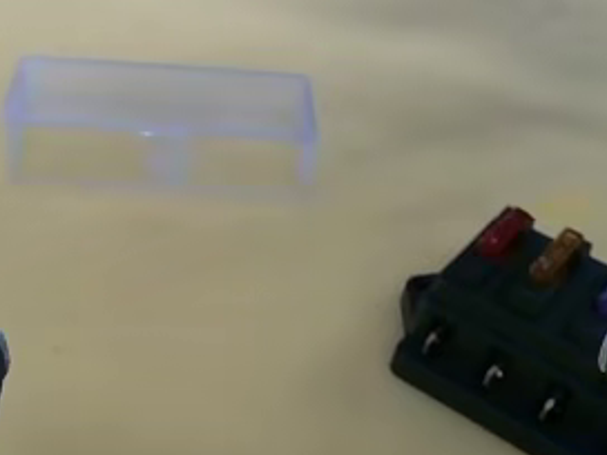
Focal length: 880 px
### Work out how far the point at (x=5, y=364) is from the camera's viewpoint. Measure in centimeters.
10.0 centimeters

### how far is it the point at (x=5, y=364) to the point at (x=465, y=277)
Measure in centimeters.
13.6 centimeters

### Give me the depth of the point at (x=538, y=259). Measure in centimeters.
21.6 centimeters

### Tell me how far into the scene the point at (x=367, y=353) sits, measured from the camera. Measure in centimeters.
23.3 centimeters

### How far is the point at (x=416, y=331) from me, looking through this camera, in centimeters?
22.0 centimeters

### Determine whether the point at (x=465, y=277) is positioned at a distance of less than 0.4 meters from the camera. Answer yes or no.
yes

